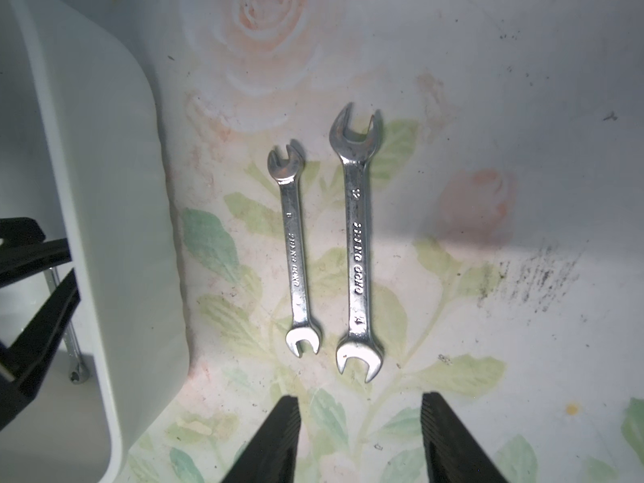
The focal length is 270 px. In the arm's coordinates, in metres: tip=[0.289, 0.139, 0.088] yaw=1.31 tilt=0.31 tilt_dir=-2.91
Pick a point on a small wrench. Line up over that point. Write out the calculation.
Small wrench: at (286, 170)
Where the gripper would land: (370, 311)
Gap right in the image ≈ -0.050 m
Gap up in the image ≈ 0.078 m
Image right, in the arm's axes = (cos(yaw), sin(yaw)) = (cos(1.31), sin(1.31)) = (0.258, 0.966)
Image up, in the arm's axes = (-sin(yaw), cos(yaw)) = (-0.966, 0.258)
Move = gap right * image right + gap up * image up = -0.050 * (0.258, 0.966) + 0.078 * (-0.966, 0.258) = (-0.088, -0.028) m
Goal = tip + move = (0.289, 0.139) + (-0.088, -0.028) = (0.201, 0.111) m
Distance to move = sqrt((-0.088)^2 + (-0.028)^2) = 0.092 m
Lined up before moving (within 0.02 m)? 0.092 >= 0.02, so no
